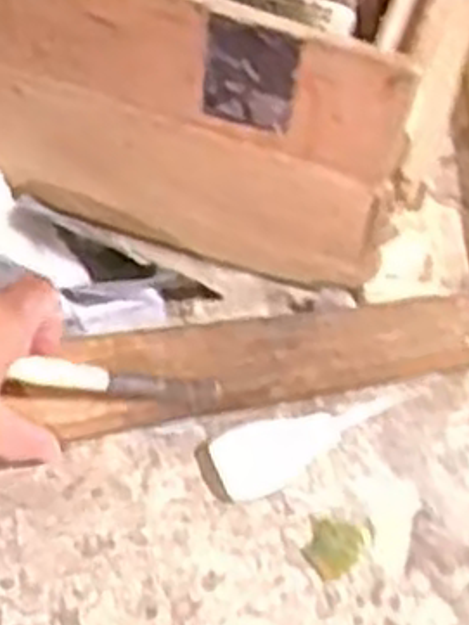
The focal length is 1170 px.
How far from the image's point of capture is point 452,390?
1.902 feet

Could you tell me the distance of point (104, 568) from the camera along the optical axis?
528mm

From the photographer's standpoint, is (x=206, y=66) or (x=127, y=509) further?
(x=127, y=509)

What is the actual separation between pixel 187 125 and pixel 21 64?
3.18 inches

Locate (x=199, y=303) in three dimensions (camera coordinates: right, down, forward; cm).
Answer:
(-1.8, -0.4, 60.3)

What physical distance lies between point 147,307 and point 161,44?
0.474ft

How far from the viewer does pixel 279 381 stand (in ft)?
1.82

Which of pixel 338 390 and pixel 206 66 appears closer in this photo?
pixel 206 66

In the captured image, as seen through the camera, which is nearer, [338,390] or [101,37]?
[101,37]

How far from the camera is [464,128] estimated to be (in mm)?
675

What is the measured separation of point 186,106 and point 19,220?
12.5cm

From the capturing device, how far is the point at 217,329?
566mm

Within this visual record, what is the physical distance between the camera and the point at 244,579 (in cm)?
52.8

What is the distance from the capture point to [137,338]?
0.56m

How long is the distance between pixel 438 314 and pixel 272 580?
15.3 cm

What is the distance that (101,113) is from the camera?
0.54m

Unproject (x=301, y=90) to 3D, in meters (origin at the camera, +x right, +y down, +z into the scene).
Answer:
(0.028, -0.090, 0.484)

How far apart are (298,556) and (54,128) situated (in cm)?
23.4

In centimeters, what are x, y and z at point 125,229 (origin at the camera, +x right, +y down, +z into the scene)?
(-5.7, -4.3, 61.3)

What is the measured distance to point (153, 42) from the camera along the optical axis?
49.3 centimetres

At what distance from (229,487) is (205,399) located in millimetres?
44
